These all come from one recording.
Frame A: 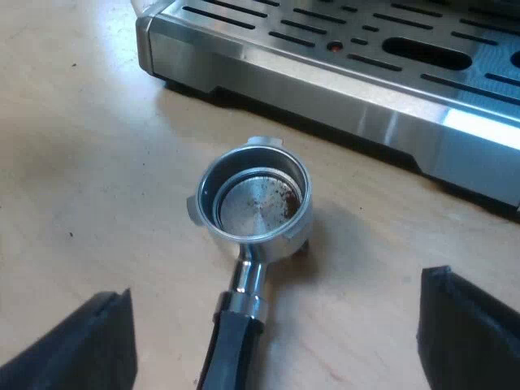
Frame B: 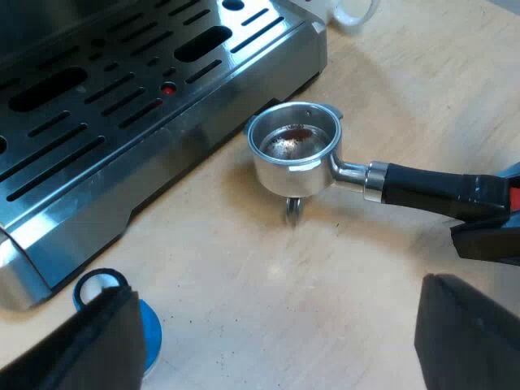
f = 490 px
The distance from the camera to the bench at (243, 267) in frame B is 327 mm.
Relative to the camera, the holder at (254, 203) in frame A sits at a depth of 272 mm.
